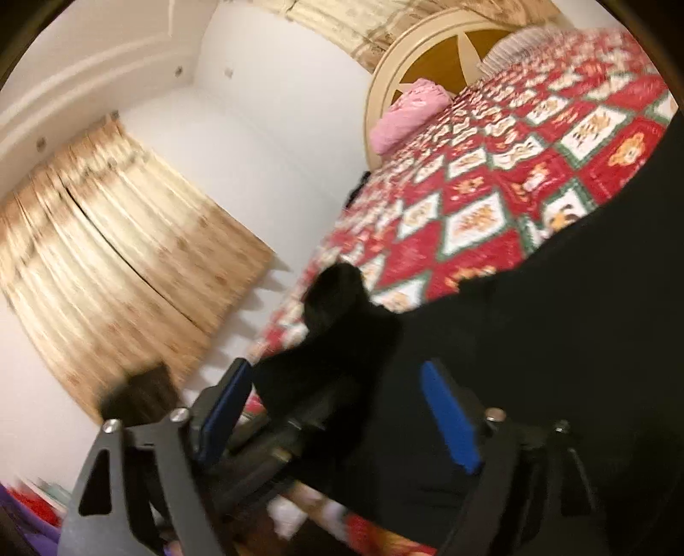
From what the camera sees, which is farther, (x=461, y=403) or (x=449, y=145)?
(x=449, y=145)

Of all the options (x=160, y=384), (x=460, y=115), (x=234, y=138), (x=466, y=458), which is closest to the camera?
(x=466, y=458)

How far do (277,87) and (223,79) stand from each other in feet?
2.180

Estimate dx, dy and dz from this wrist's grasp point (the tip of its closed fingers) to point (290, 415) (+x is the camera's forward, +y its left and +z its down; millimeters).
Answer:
(40, 33, 50)

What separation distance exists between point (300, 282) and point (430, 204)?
1.658ft

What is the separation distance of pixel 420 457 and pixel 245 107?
2.738 meters

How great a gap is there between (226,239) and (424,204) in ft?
4.732

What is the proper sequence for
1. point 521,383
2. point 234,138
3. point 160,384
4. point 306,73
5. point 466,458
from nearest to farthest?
point 466,458 → point 521,383 → point 160,384 → point 306,73 → point 234,138

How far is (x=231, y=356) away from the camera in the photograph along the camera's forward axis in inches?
55.91

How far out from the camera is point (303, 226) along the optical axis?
200.3 centimetres

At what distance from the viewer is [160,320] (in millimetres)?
1186

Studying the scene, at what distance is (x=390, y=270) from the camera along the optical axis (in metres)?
0.327

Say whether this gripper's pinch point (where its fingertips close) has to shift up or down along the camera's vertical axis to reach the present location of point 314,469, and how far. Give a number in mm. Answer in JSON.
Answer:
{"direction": "down", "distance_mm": 78}

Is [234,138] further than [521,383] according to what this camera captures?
Yes

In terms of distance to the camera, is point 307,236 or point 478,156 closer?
point 478,156

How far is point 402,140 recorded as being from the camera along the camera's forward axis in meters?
1.263

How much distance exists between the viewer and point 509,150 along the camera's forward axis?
0.250 metres

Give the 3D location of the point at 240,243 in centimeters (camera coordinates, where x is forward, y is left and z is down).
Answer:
(159.4, 60.9, -30.8)

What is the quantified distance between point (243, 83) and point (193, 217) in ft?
4.800

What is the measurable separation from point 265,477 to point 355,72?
2.103 metres

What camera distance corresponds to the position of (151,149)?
4.432 ft

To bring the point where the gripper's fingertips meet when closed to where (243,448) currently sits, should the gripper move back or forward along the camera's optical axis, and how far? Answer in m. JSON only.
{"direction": "forward", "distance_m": 0.026}

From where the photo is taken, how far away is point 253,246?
5.390ft

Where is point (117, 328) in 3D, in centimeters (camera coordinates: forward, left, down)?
(103.3, 115.6, 19.6)

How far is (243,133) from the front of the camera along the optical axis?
195.2 centimetres

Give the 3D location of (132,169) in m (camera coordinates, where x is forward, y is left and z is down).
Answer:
(1.247, 1.386, -0.840)

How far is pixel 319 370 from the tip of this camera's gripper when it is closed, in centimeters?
3.0
